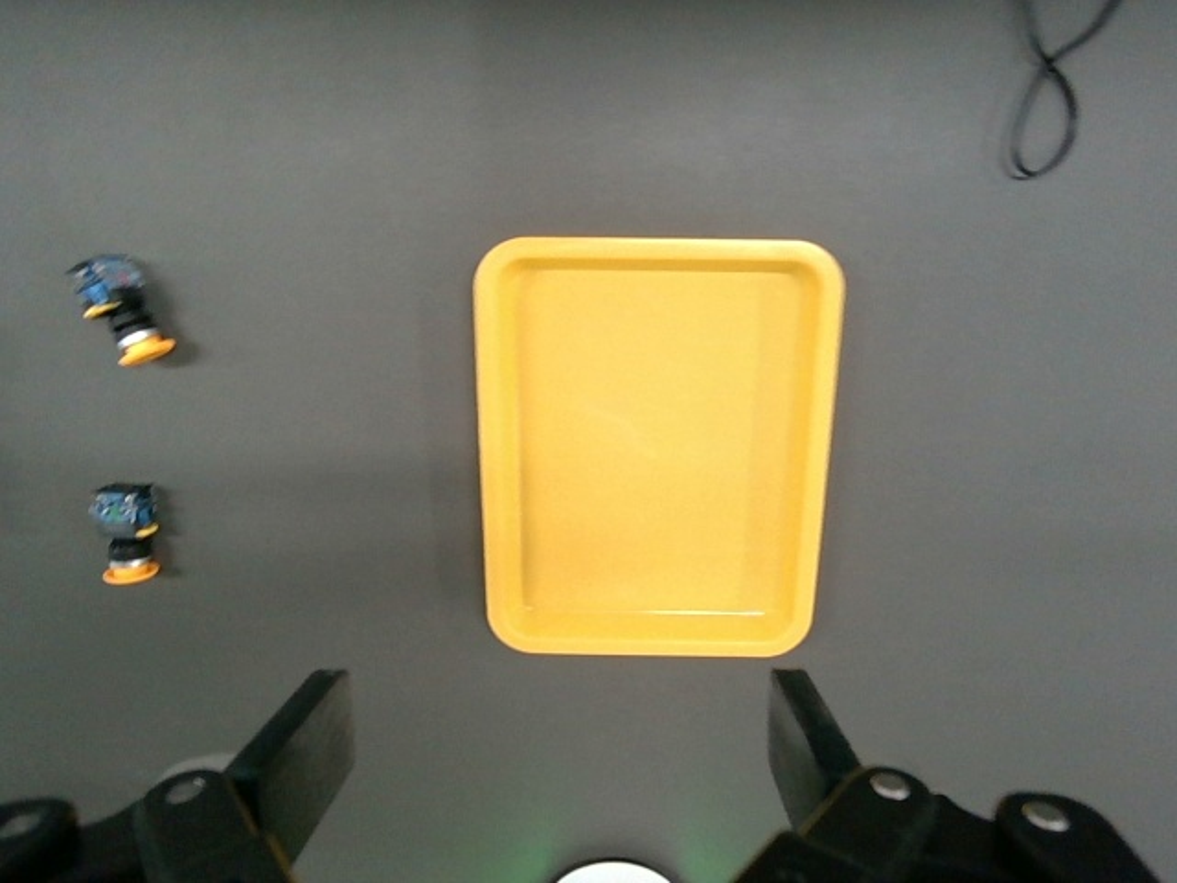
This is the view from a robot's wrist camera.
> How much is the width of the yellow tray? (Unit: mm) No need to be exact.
About 266 mm.
